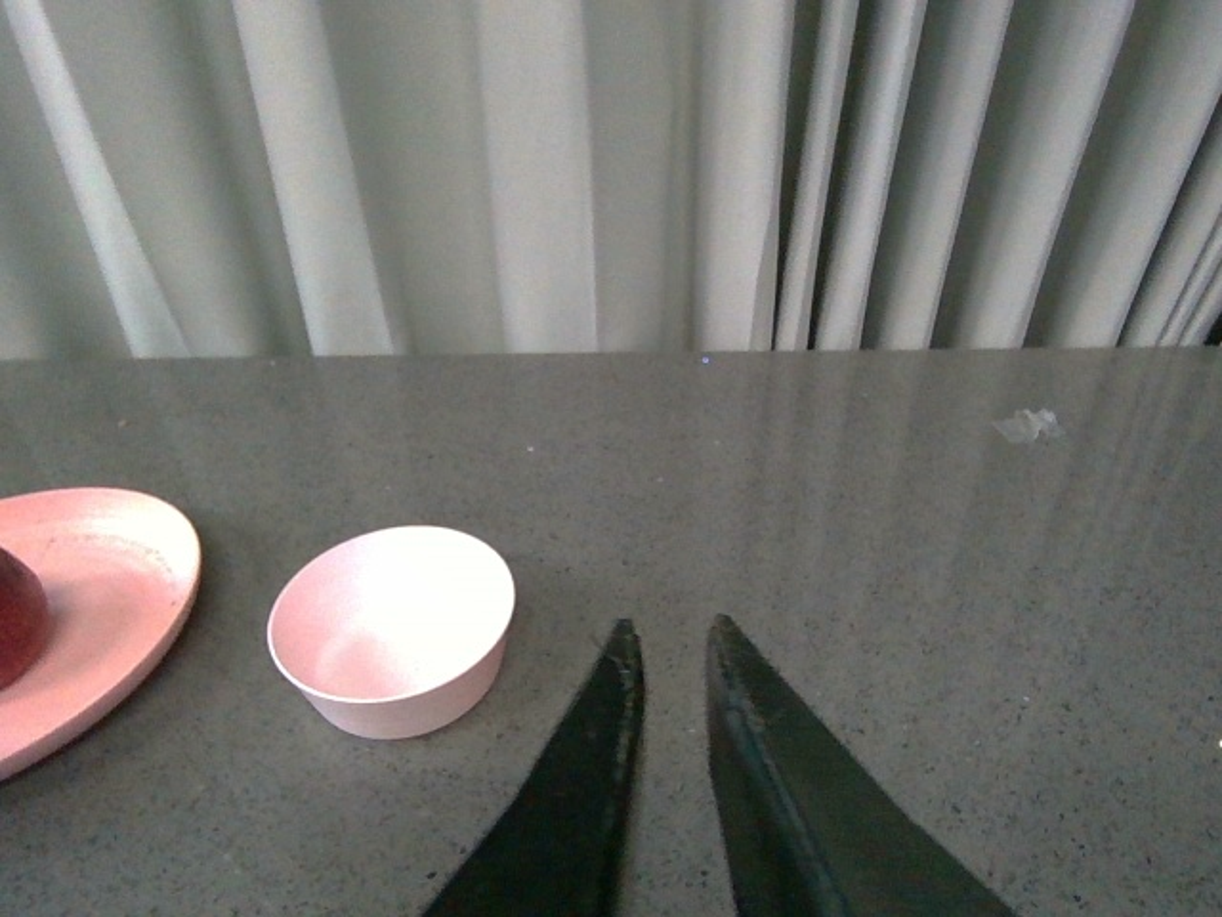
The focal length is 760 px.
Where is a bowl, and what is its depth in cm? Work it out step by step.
Position in the image: (388, 629)
Opposite edges: (316, 708), (482, 542)
Size in the image = √((482 − 316)² + (708 − 542)²) = 235 px
Physical size ≈ 12.1 cm
Depth = focal length × physical size / size in the image = 760 × 12.1 / 235 = 39.1 cm
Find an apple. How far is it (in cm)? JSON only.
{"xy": [23, 600], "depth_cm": 39.5}
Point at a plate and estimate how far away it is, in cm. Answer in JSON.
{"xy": [111, 554], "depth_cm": 47.7}
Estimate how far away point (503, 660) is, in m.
0.407
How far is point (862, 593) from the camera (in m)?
0.451
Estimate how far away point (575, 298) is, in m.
0.702
